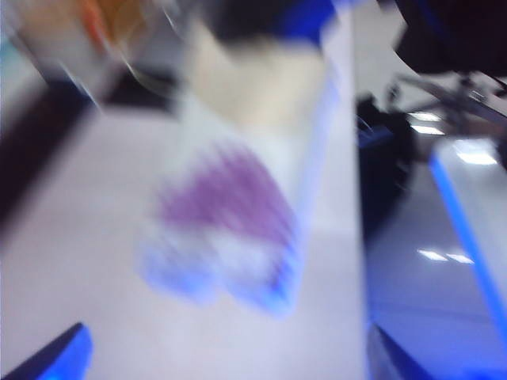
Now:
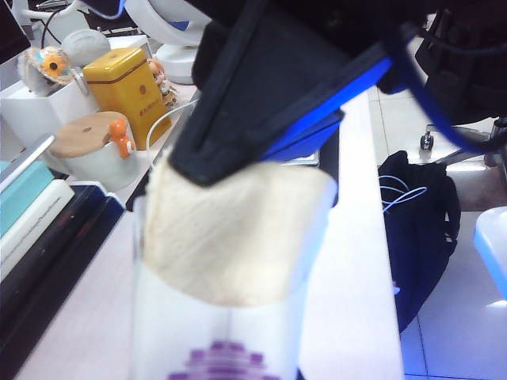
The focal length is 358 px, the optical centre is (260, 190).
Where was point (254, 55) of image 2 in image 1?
moved
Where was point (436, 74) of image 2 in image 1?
[415, 18]
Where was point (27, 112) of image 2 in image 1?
out of view
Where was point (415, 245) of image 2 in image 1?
[370, 187]
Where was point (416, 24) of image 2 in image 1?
moved
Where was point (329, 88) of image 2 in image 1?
moved
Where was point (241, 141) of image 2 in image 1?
moved
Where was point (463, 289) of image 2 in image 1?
[406, 232]
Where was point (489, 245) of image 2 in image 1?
[445, 169]
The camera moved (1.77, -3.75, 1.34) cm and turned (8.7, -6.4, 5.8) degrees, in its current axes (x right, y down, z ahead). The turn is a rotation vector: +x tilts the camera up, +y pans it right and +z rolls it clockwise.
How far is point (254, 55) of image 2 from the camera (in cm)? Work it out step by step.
Match in image 1: it moved, so can't triangulate
Depth by eye ≈ 9.6 cm
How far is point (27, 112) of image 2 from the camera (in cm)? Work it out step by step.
Match in image 1: out of view, so can't triangulate
Depth by eye ≈ 50.1 cm
